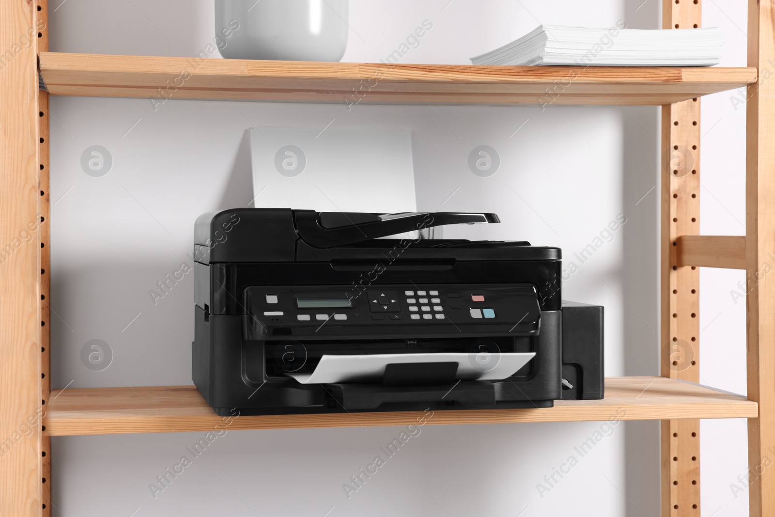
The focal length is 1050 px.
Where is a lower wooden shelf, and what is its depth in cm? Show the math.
Pixel: (201, 415)
Endpoints: (43, 420), (754, 404)
Size in pixels = sqrt((754 - 43)^2 + (420 - 404)^2) = 711 px
True size: about 84.7 cm
Distance from the camera = focal length * true size / size in pixels = 1050 * 84.7 / 711 = 125.1 cm
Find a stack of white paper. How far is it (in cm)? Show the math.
Pixel: (611, 48)
Endpoints: (471, 59), (722, 46)
Size in pixels = sqrt((722 - 471)^2 + (59 - 46)^2) = 251 px
True size: about 29.8 cm
Distance from the camera = focal length * true size / size in pixels = 1050 * 29.8 / 251 = 124.7 cm
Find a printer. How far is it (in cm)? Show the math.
Pixel: (381, 317)
Endpoints: (195, 298), (601, 336)
Size in pixels = sqrt((601 - 195)^2 + (336 - 298)^2) = 408 px
True size: about 45.7 cm
Distance from the camera = focal length * true size / size in pixels = 1050 * 45.7 / 408 = 117.6 cm
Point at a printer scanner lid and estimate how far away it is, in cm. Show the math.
Pixel: (343, 236)
Endpoints: (193, 233), (560, 252)
Size in pixels = sqrt((560 - 193)^2 + (252 - 233)^2) = 367 px
True size: about 41.1 cm
Distance from the camera = focal length * true size / size in pixels = 1050 * 41.1 / 367 = 117.6 cm
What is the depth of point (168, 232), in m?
1.412
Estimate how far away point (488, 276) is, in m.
1.225
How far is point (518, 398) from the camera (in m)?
1.217
